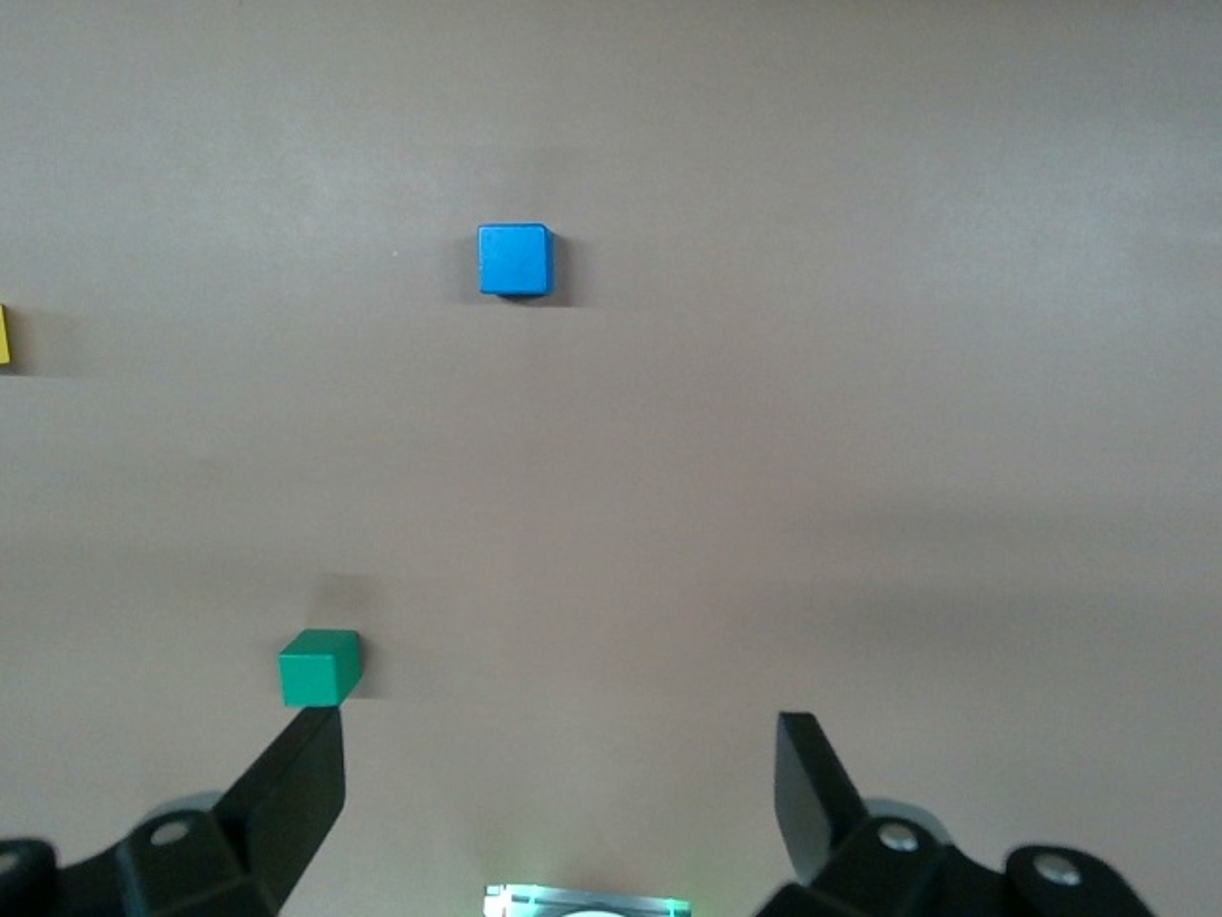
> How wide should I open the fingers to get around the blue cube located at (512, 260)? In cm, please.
My estimate is 5.5 cm.
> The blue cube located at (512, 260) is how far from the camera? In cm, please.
That's 53.5 cm.
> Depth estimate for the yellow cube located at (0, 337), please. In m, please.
It's roughly 0.609 m from the lens.
